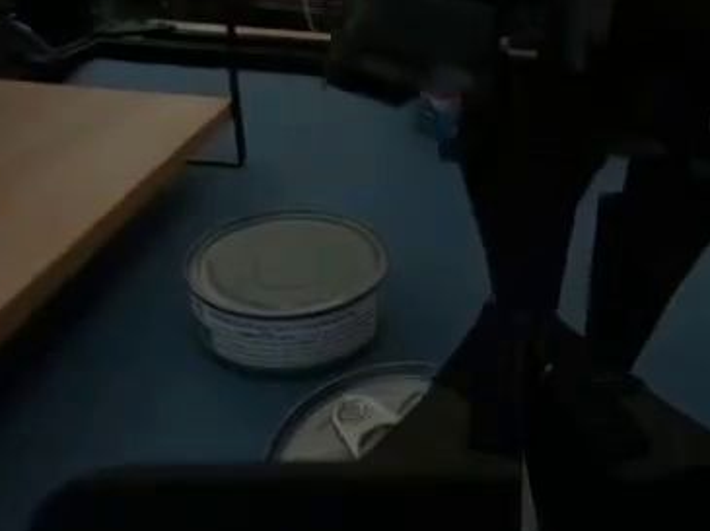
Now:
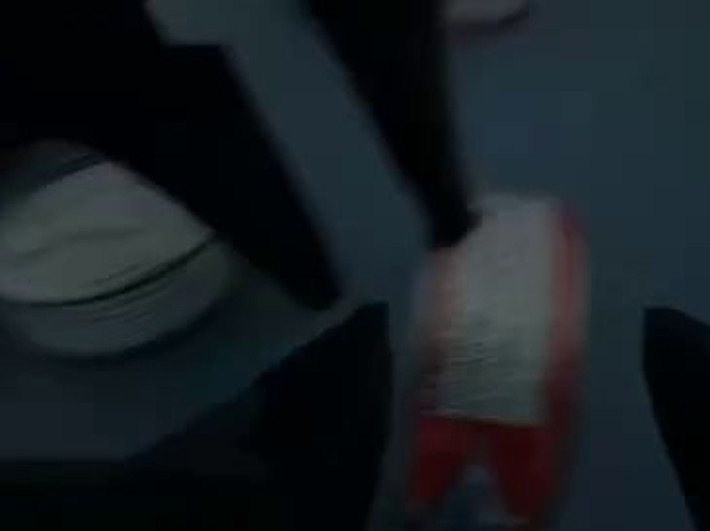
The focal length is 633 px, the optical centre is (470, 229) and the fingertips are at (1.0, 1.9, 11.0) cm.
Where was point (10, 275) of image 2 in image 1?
[214, 281]
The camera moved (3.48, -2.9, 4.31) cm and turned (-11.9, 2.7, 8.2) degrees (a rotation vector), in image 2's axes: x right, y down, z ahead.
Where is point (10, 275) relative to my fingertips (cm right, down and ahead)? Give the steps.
In image 1: (214, 281)
Lens distortion: small
Corrected for the turn = (214, 281) rotated by (11.9, -2.7, -8.2) degrees = (180, 188)
Shift in x = 180 − 10 = 170 px
Pixels from centre = 180 − 470 = -290 px
Depth = (focal length × move right − pixels from centre × move ahead) ÷ shift = (633 × 3.48 − (-290) × 4.31) ÷ 170 = (2202.84 − (-1249.9)) ÷ 170 = 3452.74 ÷ 170 = 20.3 cm
Right of the camera ≈ -15.0 cm
Down from the camera ≈ 1.5 cm
Offset = (right, down, depth) − fingertips = (-15.0, 1.5, 20.3) − (1.0, 1.9, 11.0) = (-16.0, -0.4, 9.3) cm
Between the fingers? no
